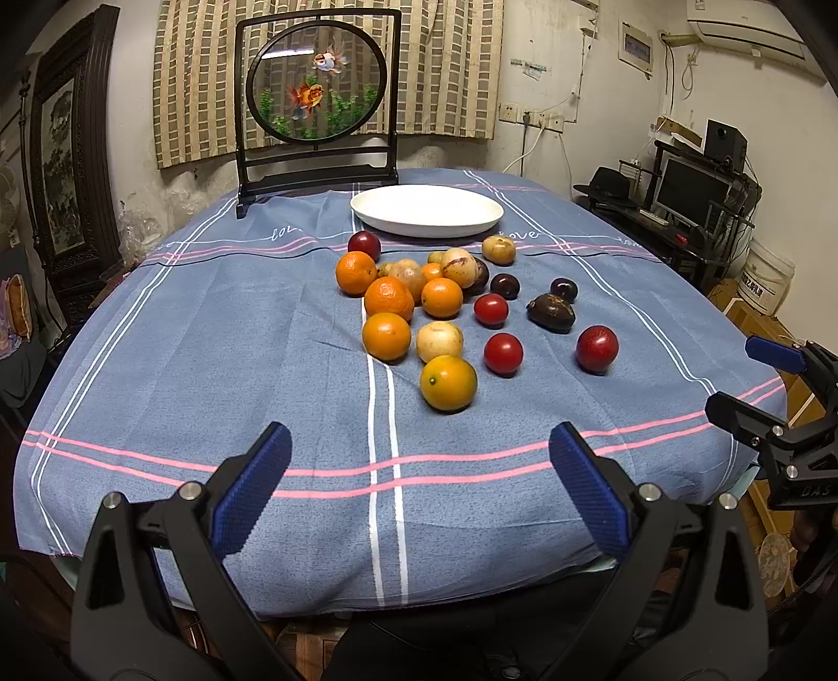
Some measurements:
To reach the red fruit at <597, 346>, which way would the large white plate at <426, 211> need to slide across the image, right or left?
right
With the gripper camera view in mind, would the yellow-orange round fruit at <385, 334> be wider than 5cm? Write 1 for yes and 0 for no.
0
Toward the large white plate at <426, 211>: does the red fruit at <597, 346> go closer to the camera or farther from the camera?
farther
Which direction, right or left, gets the yellow-orange round fruit at <385, 334> over to the red fruit at <597, 346>?
right
Compared with the large white plate at <426, 211>, is the yellow-orange round fruit at <385, 334> farther from the camera or closer to it?
closer
With the red fruit at <597, 346> as the fixed target, is the large white plate at <426, 211> moved down or up in the image?
down
is the yellow-orange round fruit at <385, 334> down or up from the large white plate at <426, 211> in the photo? one word answer
down
